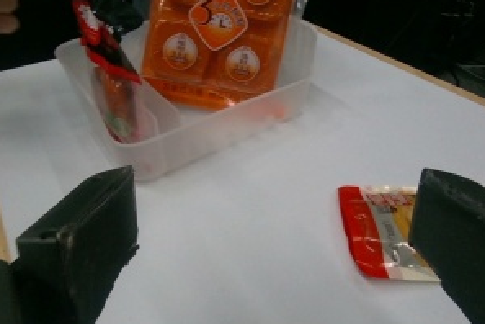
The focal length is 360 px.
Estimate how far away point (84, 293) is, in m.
0.07
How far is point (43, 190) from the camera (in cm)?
32.7
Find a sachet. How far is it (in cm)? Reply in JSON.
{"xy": [108, 49], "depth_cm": 28.2}
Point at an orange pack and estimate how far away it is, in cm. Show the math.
Location: (227, 31)
Edges: (150, 28), (283, 46)
Span in the image = sqrt((283 - 150)^2 + (46 - 28)^2) = 134 px
Physical span: about 14.3 cm
Distance from the camera = focal length * physical span / span in the image = 360 * 14.3 / 134 = 38.4 cm
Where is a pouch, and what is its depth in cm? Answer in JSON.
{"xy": [379, 241], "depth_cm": 25.7}
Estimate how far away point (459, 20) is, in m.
1.60
